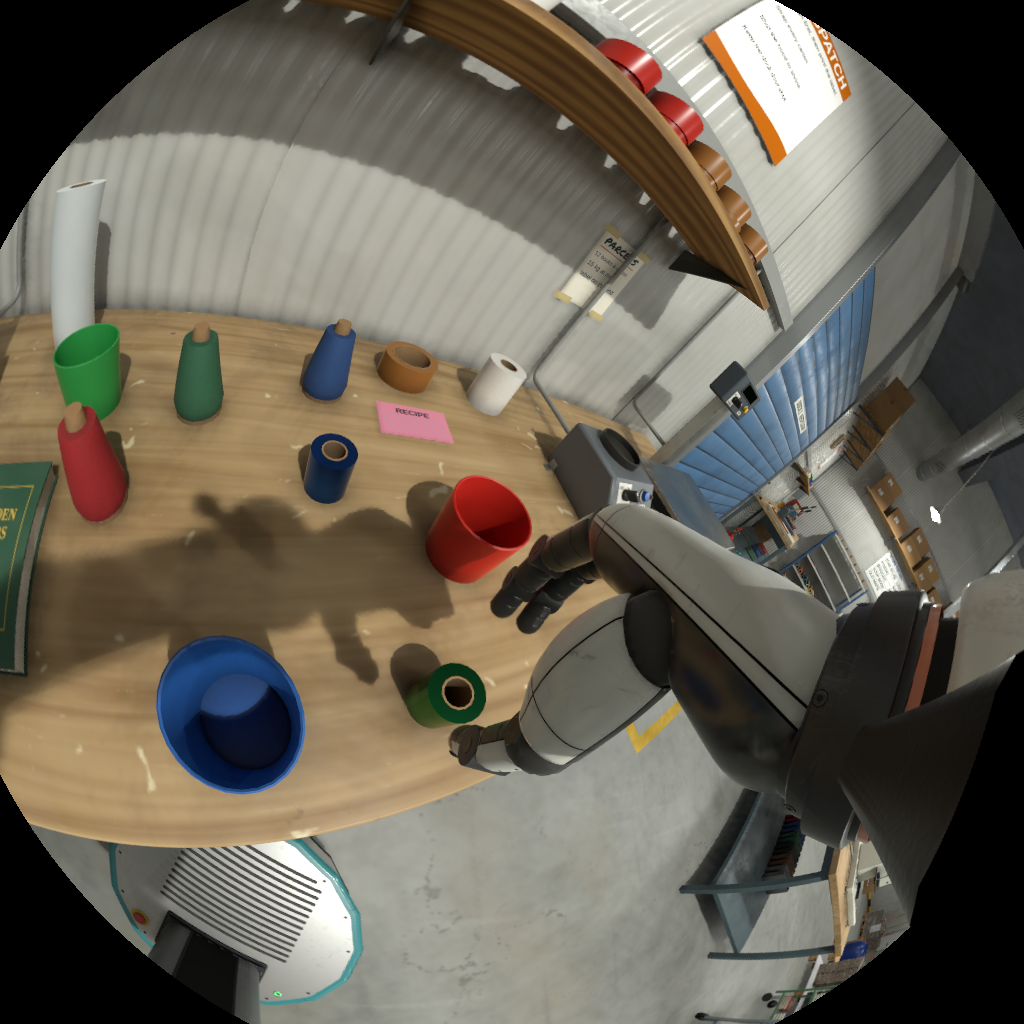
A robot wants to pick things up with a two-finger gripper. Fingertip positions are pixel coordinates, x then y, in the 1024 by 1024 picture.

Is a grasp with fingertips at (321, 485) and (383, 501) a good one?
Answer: No

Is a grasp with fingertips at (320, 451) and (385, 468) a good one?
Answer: No

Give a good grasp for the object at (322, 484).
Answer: [[299, 461], [359, 478]]

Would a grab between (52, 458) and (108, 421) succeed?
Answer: Yes

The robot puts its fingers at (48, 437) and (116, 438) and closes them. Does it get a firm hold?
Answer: Yes

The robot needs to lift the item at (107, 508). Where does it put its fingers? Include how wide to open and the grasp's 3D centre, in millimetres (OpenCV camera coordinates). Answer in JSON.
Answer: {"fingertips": [[47, 462], [115, 421]], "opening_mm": 81, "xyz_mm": [-364, -60, 119]}

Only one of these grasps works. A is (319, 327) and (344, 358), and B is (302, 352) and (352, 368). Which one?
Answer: A

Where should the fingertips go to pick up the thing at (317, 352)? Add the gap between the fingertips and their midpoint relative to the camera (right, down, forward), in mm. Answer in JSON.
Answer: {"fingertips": [[315, 335], [361, 350]], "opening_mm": 71, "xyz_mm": [-238, -232, 394]}

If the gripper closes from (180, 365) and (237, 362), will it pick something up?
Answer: No

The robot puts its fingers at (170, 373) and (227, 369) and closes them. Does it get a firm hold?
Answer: No

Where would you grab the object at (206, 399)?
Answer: [[172, 356], [227, 351]]

